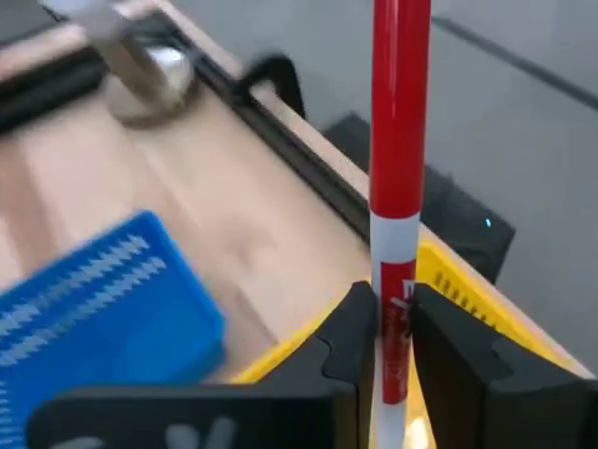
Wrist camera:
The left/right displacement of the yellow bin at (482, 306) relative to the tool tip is 6.2 centimetres to the right.
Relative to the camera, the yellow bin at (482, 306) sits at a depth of 22.5 centimetres.
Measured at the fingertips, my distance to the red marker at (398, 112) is 5.1 centimetres.
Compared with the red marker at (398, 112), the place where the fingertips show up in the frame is lower.
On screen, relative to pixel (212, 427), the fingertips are higher.
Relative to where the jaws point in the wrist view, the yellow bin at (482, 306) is 6.5 centimetres down.
